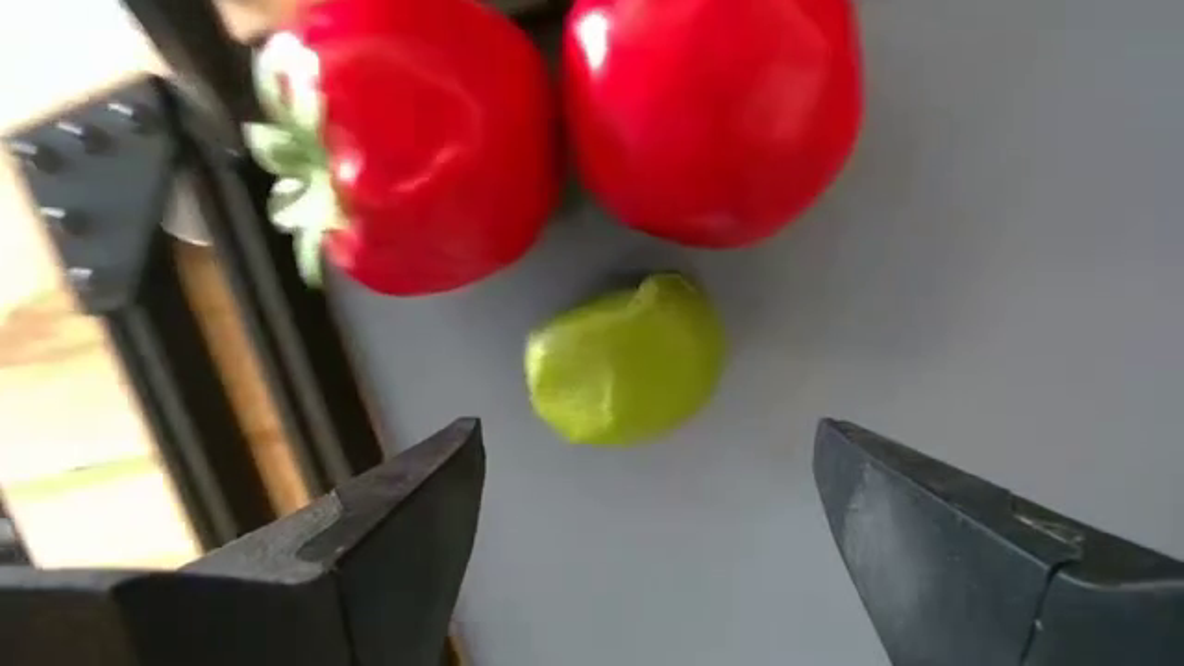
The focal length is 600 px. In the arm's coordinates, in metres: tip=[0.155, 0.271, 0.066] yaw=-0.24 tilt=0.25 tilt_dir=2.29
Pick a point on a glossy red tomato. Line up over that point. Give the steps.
Glossy red tomato: at (713, 98)
Where the gripper would land: (671, 388)
Offset right in the picture: about 0.009 m
Offset up in the picture: about 0.062 m
Picture right, in the arm's axes = (cos(yaw), sin(yaw)) = (cos(-0.24), sin(-0.24)) = (0.971, -0.238)
Picture up, in the arm's axes = (-sin(yaw), cos(yaw)) = (0.238, 0.971)
Move = offset right * picture right + offset up * picture up = 0.009 * (0.971, -0.238) + 0.062 * (0.238, 0.971) = (0.023, 0.058) m
New position = tip + move = (0.155, 0.271) + (0.023, 0.058) = (0.178, 0.329) m
Length of the move = sqrt(0.023^2 + 0.058^2) = 0.062 m
Already lined up (within 0.02 m)? 0.062 >= 0.02, so no
